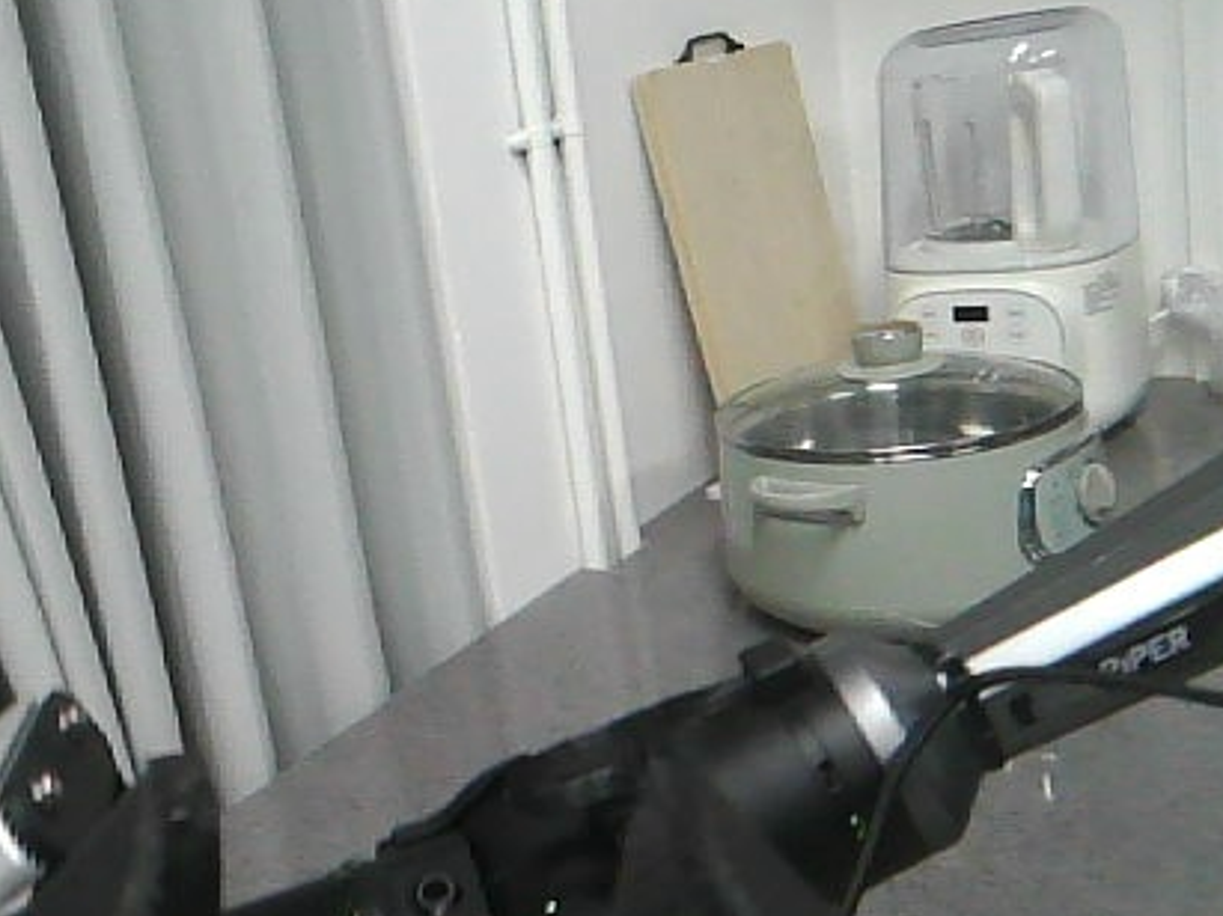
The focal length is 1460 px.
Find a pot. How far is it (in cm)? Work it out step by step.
Position in the image: (894, 480)
Opposite edges: (730, 565), (1079, 386)
Apparent span = √((1079 - 730)² + (565 - 386)²) = 392 px
Real span ≈ 25.3 cm
Distance = focal length × real span / apparent span = 1460 × 25.3 / 392 = 94.2 cm
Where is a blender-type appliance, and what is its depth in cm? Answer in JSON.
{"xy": [1013, 257], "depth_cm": 124.8}
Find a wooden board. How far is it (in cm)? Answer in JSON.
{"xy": [724, 123], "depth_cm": 129.0}
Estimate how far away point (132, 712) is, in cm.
87.4
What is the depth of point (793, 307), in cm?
136.2
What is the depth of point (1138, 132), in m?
1.354
